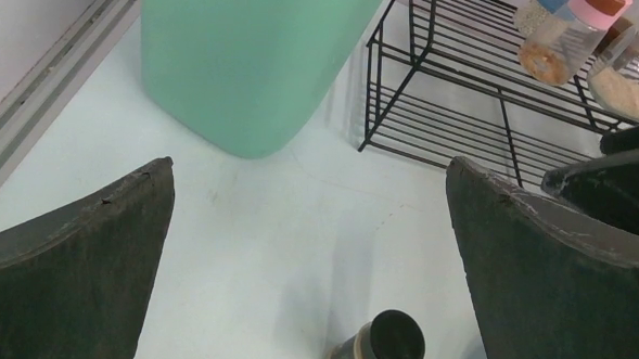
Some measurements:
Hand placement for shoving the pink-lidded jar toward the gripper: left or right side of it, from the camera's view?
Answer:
Right
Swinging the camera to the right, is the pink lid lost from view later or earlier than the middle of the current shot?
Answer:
Later
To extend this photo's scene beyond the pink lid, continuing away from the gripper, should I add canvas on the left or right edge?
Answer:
Right
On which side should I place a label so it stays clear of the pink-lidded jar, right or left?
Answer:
Left
